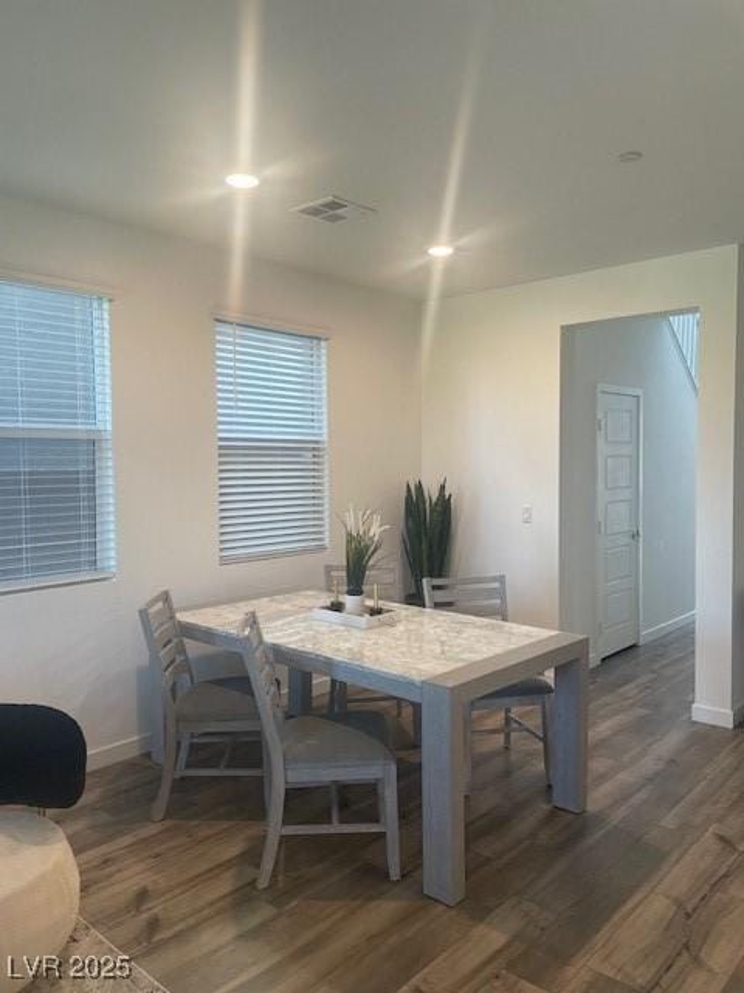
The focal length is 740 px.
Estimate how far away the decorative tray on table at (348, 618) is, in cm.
332.8
